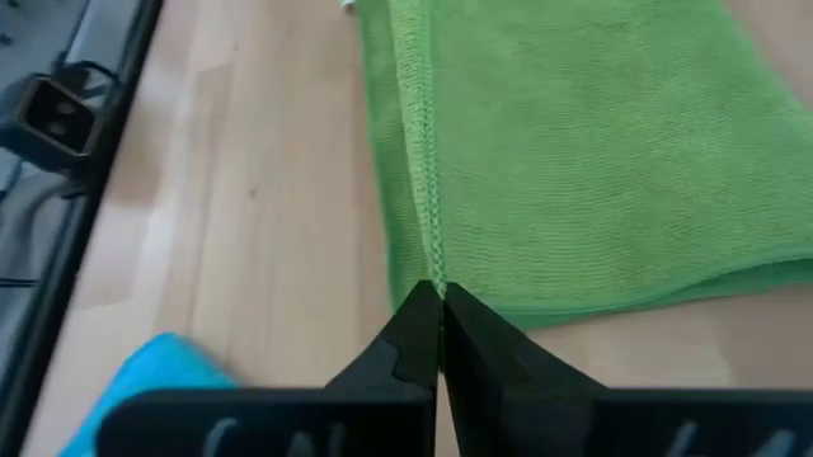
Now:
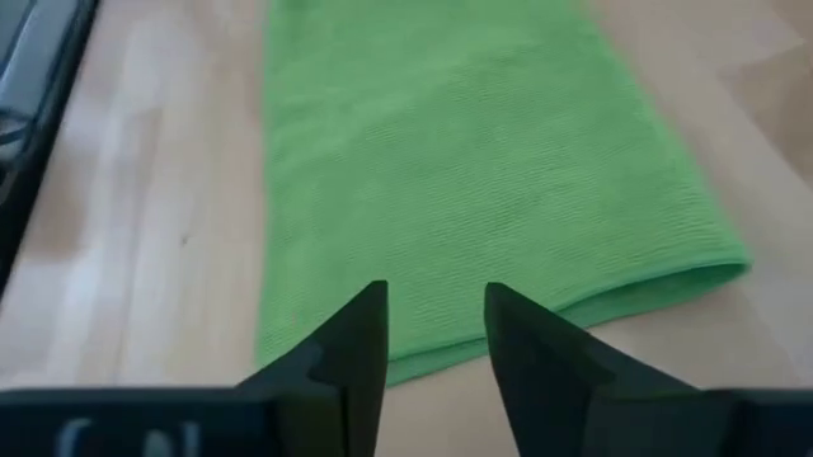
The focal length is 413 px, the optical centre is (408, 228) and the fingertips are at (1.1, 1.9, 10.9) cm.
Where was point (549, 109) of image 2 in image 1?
[656, 70]
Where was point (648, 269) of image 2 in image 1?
[758, 255]
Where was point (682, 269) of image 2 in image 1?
[792, 258]
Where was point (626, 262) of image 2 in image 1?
[734, 246]
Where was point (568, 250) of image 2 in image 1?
[678, 230]
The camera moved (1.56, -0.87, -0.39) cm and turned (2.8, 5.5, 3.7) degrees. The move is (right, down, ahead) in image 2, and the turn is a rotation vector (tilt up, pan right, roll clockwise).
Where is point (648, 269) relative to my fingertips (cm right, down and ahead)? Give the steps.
Match in image 1: (758, 255)
Lens distortion: small
Corrected for the turn = (758, 255) rotated by (-2.8, -5.5, -3.7) degrees = (697, 253)
Disparity in x = 697 - 648 = 49 px
Pixels from centre = 697 - 408 = 289 px
Depth = (focal length * move right - pixels from centre * move ahead) / disparity = (413 * 1.56 - 289 * (-0.39)) / 49 = (644.28 - (-112.71)) / 49 = 756.99 / 49 = 15.4 cm
Right of the camera ~ 9.1 cm
Down from the camera ~ 1.6 cm
Offset = (right, down, depth) - fingertips = (9.1, 1.6, 15.4) - (1.1, 1.9, 10.9) = (8.0, -0.3, 4.5) cm
If I closed now, would that point be between the fingertips? no
